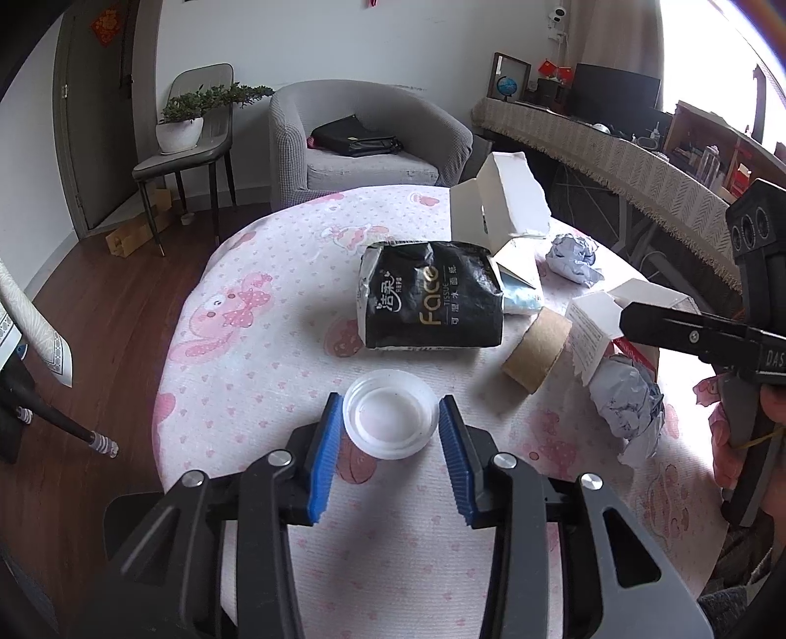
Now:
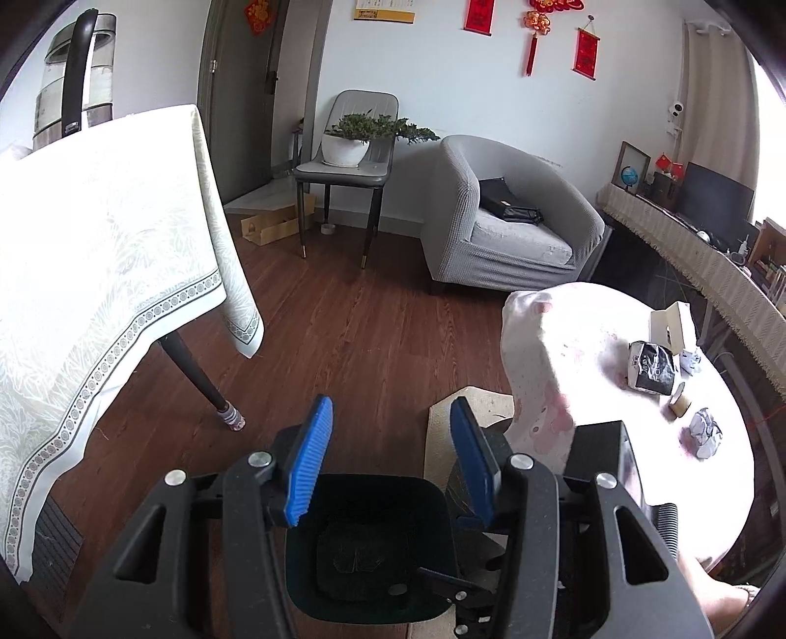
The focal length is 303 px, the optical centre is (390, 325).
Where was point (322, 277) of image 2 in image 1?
[178, 271]
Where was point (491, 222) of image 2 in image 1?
[330, 161]
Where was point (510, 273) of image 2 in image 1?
hidden
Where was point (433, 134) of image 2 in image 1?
[268, 90]
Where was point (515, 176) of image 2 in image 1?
[367, 109]
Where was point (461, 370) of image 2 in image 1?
hidden
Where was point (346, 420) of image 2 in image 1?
hidden
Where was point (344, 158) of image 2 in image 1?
[177, 142]
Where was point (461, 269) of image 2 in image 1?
hidden
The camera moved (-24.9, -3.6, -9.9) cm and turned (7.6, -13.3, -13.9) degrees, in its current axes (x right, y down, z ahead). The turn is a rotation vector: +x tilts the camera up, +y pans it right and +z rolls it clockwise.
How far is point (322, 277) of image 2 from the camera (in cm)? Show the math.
In image 1: (178, 271)
Lens distortion: too large to triangulate
Depth by eye ≈ 128.0 cm
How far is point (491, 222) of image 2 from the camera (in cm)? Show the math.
In image 1: (330, 161)
Lens distortion: too large to triangulate
Depth by eye ≈ 107.0 cm
